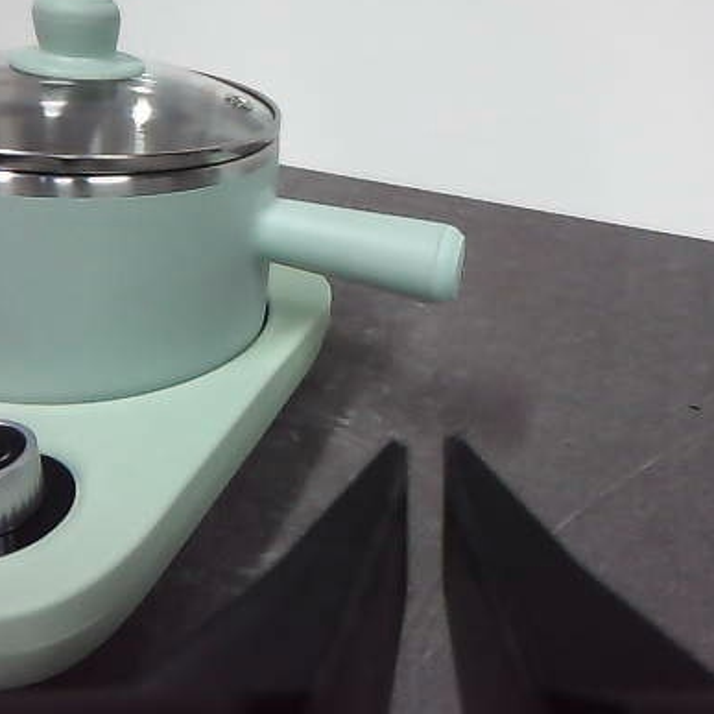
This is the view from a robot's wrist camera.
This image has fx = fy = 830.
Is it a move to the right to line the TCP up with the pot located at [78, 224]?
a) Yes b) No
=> b
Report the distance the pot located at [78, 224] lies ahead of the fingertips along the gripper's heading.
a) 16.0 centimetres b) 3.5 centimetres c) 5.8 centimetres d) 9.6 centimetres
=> a
